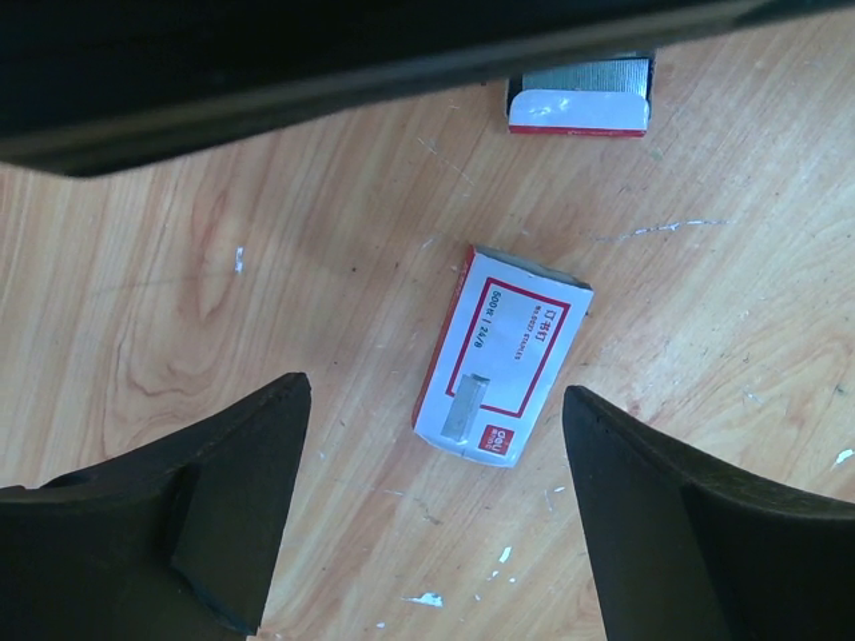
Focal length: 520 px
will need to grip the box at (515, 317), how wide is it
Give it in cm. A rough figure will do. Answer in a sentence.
The real width of the box at (515, 317) is roughly 4 centimetres.
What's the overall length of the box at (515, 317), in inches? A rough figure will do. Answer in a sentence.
The longest measurement of the box at (515, 317) is around 3 inches.
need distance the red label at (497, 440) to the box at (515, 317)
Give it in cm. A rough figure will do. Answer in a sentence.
The segment joining the red label at (497, 440) and the box at (515, 317) has a length of 5 centimetres.
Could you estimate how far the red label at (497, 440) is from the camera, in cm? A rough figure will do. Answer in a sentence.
The red label at (497, 440) lies at roughly 18 centimetres from the camera.
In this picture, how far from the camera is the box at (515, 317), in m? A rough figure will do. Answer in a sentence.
The distance from the camera to the box at (515, 317) is 0.16 metres.
